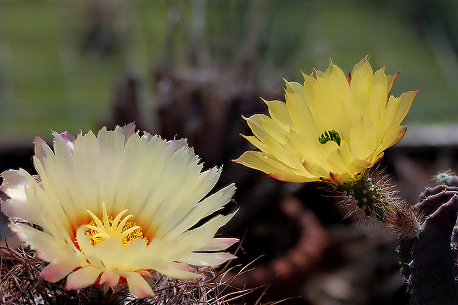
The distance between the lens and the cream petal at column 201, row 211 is 0.27 metres.
